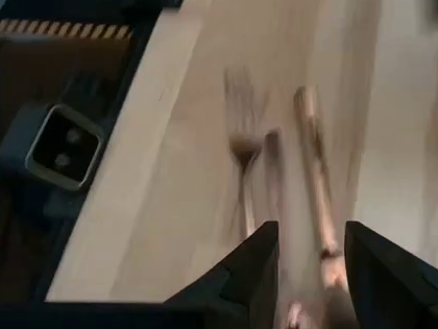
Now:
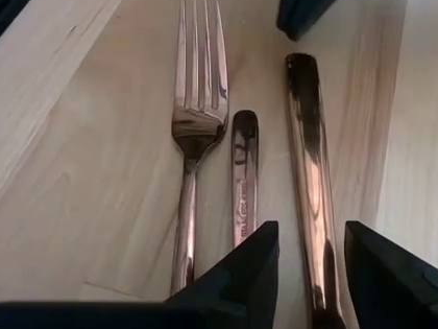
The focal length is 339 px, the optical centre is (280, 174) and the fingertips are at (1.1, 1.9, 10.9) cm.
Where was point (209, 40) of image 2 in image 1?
[245, 89]
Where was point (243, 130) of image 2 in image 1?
[271, 146]
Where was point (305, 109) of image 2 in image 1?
[310, 128]
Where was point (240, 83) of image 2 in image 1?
[267, 115]
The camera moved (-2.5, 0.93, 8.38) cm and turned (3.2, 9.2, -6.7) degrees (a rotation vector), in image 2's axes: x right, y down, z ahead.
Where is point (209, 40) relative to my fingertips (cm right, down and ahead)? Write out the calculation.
Match in image 1: (245, 89)
Lens distortion: small
Corrected for the turn = (245, 89) rotated by (-3.2, -9.2, 6.7) degrees = (199, 100)
Parallax in y = 100 − 40 = 60 px
Pixels from centre = 100 − 174 = -74 px
Depth = (focal length × move down − pixels from centre × move ahead) ÷ parallax = (339 × 0.93 − (-74) × 8.38) ÷ 60 = (315.27 − (-620.12)) ÷ 60 = 935.39 ÷ 60 = 15.6 cm
Right of the camera = (x − centre x) × depth ÷ focal length = (209 − 280) × 15.6 ÷ 339 = -3.3 cm
Down from the camera = (y − centre y) × depth ÷ focal length = (40 − 174) × 15.6 ÷ 339 = -6.2 cm
From the fingertips = (right, down, depth) − fingertips = (-3.3, -6.2, 15.6) − (1.1, 1.9, 10.9) = (-4.4, -8.1, 4.7) cm
Between the fingers? no
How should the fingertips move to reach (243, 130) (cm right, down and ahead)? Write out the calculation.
Match in image 1: (271, 146)
Lens distortion: small
Corrected for the turn = (271, 146) rotated by (-3.2, -9.2, 6.7) degrees = (218, 161)
Parallax in y = 161 − 130 = 31 px
Pixels from centre = 161 − 174 = -13 px
Depth = (focal length × move down − pixels from centre × move ahead) ÷ parallax = (339 × 0.93 − (-13) × 8.38) ÷ 31 = (315.27 − (-108.94)) ÷ 31 = 424.21 ÷ 31 = 13.7 cm
Right of the camera = (x − centre x) × depth ÷ focal length = (243 − 280) × 13.7 ÷ 339 = -1.5 cm
Down from the camera = (y − centre y) × depth ÷ focal length = (130 − 174) × 13.7 ÷ 339 = -1.8 cm
From the fingertips = (right, down, depth) − fingertips = (-1.5, -1.8, 13.7) − (1.1, 1.9, 10.9) = (-2.6, -3.7, 2.8) cm
Between the fingers? no
